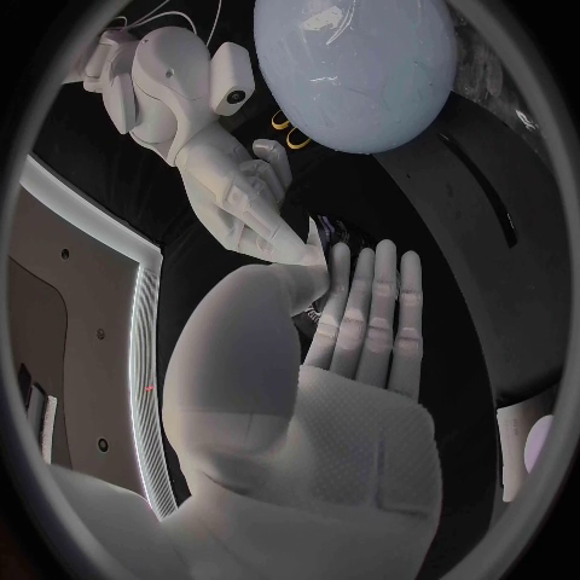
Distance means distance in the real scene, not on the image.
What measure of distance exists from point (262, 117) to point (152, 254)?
1.366 m

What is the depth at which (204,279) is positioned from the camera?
2.979ft

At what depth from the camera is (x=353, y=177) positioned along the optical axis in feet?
2.078

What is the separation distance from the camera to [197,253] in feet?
3.301

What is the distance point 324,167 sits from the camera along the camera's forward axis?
27.73 inches

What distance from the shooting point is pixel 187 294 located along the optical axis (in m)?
0.969

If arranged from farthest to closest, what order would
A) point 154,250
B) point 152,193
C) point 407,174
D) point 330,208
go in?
point 154,250
point 152,193
point 330,208
point 407,174

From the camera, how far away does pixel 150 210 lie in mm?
1019

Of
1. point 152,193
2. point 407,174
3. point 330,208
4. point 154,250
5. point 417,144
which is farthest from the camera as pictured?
point 154,250

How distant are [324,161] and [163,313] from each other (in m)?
1.424

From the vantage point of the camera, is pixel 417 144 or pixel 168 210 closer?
pixel 417 144

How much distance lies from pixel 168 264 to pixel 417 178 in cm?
165.1

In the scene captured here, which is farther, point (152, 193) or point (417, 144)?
point (152, 193)

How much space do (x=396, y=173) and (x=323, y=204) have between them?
1.457 feet

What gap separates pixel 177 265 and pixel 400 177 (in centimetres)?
143.4

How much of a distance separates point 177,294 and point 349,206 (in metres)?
1.208

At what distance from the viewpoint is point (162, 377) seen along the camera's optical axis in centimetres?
94.4

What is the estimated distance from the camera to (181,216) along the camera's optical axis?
116.2cm

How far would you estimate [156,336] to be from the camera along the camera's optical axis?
106.7 centimetres

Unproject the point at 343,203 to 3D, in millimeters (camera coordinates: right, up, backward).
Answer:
(214, 294, -627)

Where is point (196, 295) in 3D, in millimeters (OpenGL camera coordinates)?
(-598, -20, -920)

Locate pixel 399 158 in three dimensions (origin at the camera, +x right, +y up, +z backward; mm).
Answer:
(190, 189, -217)
